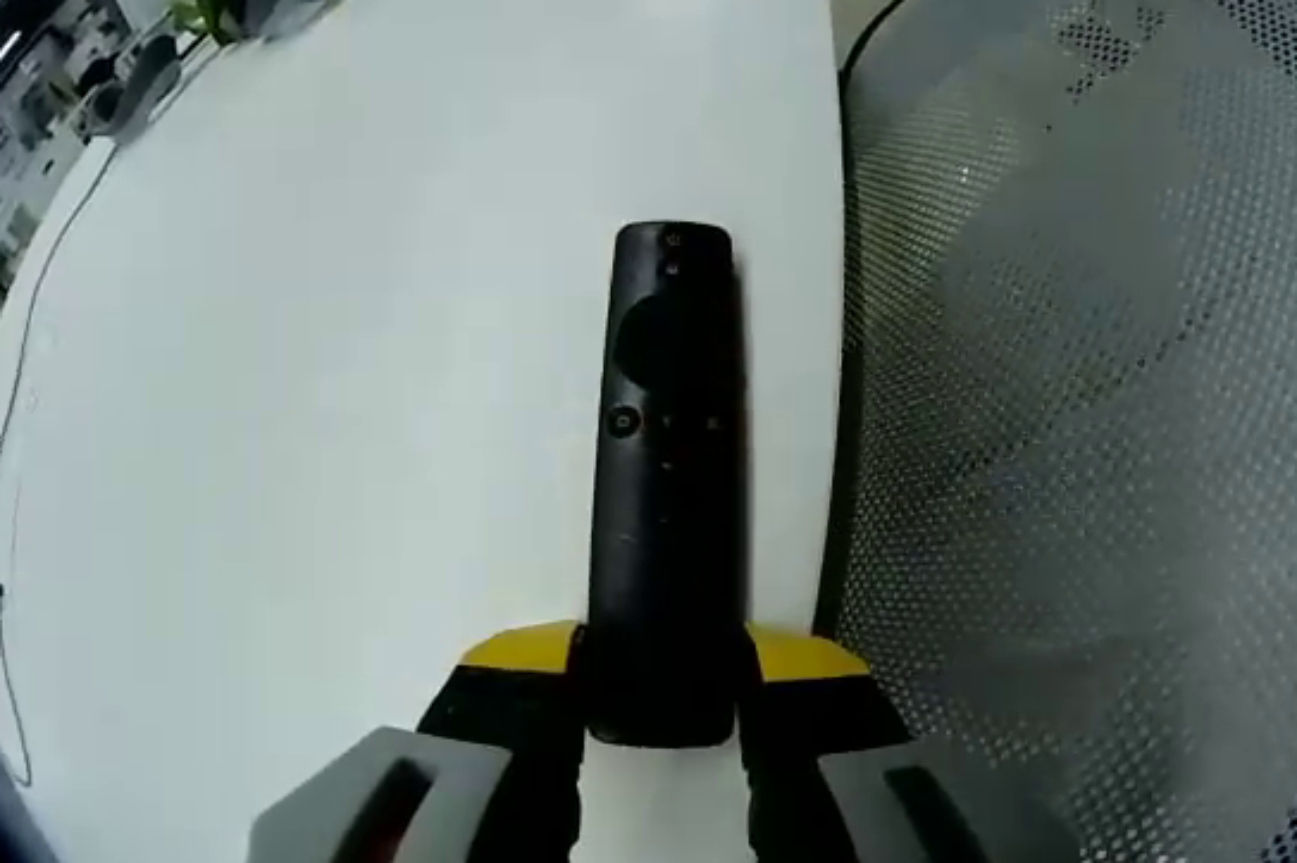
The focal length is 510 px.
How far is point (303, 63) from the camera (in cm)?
25.2
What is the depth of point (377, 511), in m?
0.14
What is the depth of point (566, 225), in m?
0.17
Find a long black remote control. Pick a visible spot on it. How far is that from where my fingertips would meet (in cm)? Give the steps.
Where the fingertips would meet: pixel (656, 566), depth ≈ 12.4 cm
Long black remote control: pixel (659, 649), depth ≈ 10.2 cm
Forward = object depth - fingertip depth = 10.2 - 12.4 = -2.2 cm
Right of the fingertips ≈ 0.1 cm
Down from the fingertips ≈ 1.2 cm
Total distance = sqrt(forward^2 + right^2 + down^2) = sqrt((-2.2)^2 + 0.1^2 + 1.2^2) = 2.5 cm
